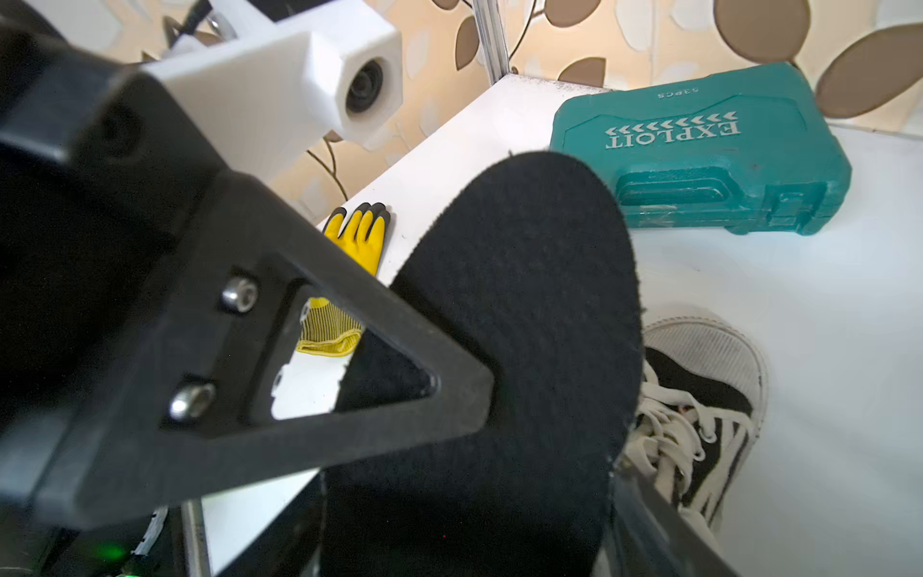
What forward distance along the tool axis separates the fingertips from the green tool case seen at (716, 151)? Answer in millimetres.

262

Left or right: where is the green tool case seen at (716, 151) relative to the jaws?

right

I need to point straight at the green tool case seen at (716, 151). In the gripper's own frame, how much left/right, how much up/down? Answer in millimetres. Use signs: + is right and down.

231, -56

